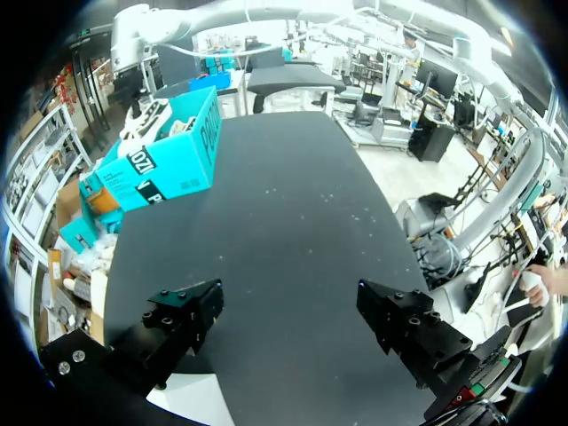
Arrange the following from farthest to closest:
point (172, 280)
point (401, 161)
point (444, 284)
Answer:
1. point (401, 161)
2. point (444, 284)
3. point (172, 280)

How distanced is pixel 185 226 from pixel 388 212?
0.440m

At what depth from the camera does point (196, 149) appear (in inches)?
12.70

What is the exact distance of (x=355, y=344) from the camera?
0.228 m

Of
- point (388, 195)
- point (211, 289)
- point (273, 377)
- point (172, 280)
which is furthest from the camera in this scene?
point (388, 195)

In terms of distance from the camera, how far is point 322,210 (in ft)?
1.240

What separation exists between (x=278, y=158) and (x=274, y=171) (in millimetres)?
56

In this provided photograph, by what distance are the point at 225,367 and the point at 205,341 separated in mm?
54

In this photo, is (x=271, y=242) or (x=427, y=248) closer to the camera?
(x=271, y=242)

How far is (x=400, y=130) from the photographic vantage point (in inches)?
64.45

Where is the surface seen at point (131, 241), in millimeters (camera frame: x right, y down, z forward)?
(-372, 57, 326)

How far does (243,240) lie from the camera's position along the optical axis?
33.9cm

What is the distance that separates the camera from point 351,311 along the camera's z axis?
0.859 ft

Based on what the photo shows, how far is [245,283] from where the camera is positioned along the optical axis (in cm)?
29.1

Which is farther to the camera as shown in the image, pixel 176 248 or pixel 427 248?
pixel 427 248

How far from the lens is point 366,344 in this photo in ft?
0.742

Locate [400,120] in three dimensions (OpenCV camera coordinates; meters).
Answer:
(1.257, -1.097, 1.630)

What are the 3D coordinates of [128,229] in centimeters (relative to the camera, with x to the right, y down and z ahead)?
(-40.7, 3.0, 34.5)

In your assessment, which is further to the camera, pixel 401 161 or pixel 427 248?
pixel 401 161

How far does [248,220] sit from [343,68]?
4.371 meters

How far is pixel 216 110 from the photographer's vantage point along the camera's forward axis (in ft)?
1.742

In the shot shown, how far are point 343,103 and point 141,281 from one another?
130.45 inches

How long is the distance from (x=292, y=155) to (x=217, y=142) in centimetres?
25.3
